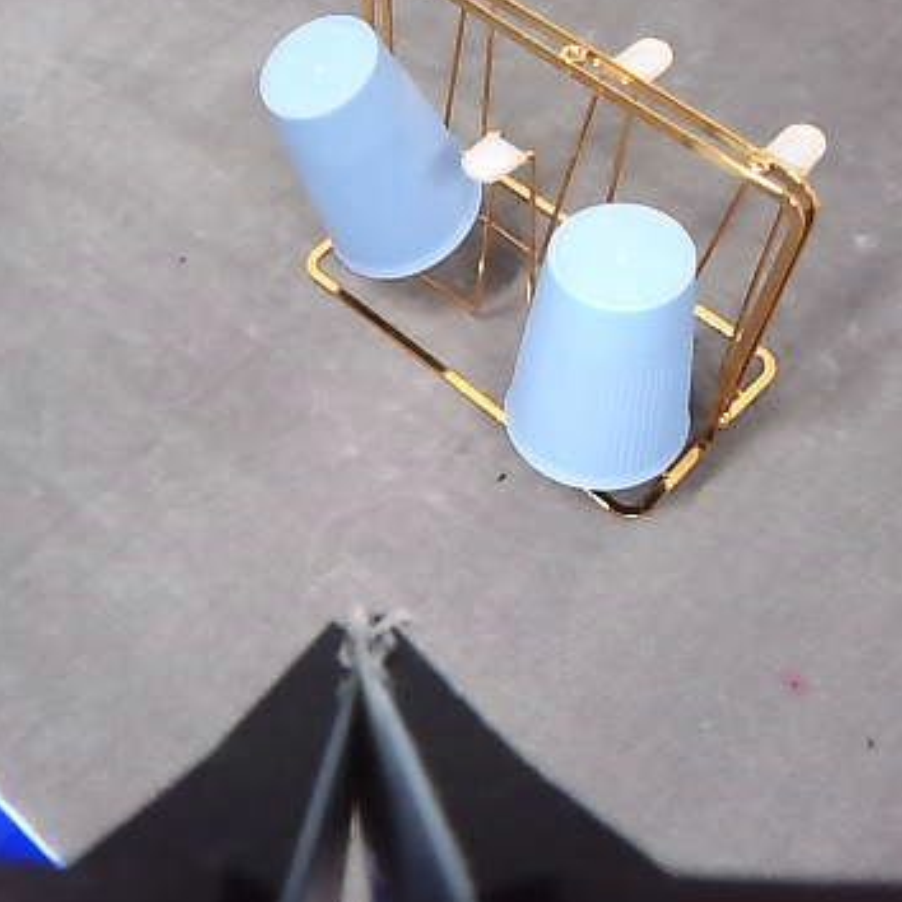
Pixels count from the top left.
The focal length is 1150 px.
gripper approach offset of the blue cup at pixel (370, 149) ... 35.7 cm
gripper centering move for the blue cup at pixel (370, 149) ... Right: 0.1 cm; up: 1.0 cm
